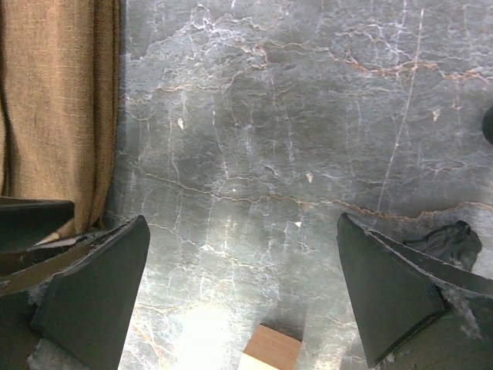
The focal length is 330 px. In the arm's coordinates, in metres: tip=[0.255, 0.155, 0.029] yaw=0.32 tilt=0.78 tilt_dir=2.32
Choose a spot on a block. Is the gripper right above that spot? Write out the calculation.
Block: pixel (270, 352)
Spot straight below the gripper: (259, 211)
Gap right in the image ≈ 0.012 m
Gap up in the image ≈ -0.068 m
Image right, in the arm's axes = (cos(yaw), sin(yaw)) = (cos(0.32), sin(0.32)) = (0.949, 0.315)
Image up, in the arm's axes = (-sin(yaw), cos(yaw)) = (-0.315, 0.949)
Move = gap right × image right + gap up × image up = 0.012 × (0.949, 0.315) + (-0.068) × (-0.315, 0.949) = (0.033, -0.061) m
Target = tip + move = (0.255, 0.155) + (0.033, -0.061) = (0.288, 0.094) m
Distance to move = √(0.033² + (-0.061)²) = 0.069 m
Lined up (within 0.02 m)? 0.069 ≥ 0.02, so no
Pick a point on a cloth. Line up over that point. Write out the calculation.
Cloth: pixel (19, 55)
Spot straight below the gripper: (259, 211)
Gap right in the image ≈ -0.152 m
Gap up in the image ≈ 0.084 m
Image right, in the arm's axes = (cos(yaw), sin(yaw)) = (cos(0.32), sin(0.32)) = (0.949, 0.315)
Image up, in the arm's axes = (-sin(yaw), cos(yaw)) = (-0.315, 0.949)
Move = gap right × image right + gap up × image up = -0.152 × (0.949, 0.315) + 0.084 × (-0.315, 0.949) = (-0.171, 0.032) m
Target = tip + move = (0.255, 0.155) + (-0.171, 0.032) = (0.084, 0.187) m
Distance to move = √((-0.171)² + 0.032²) = 0.174 m
Lined up before the move (within 0.02 m)? 0.174 ≥ 0.02, so no
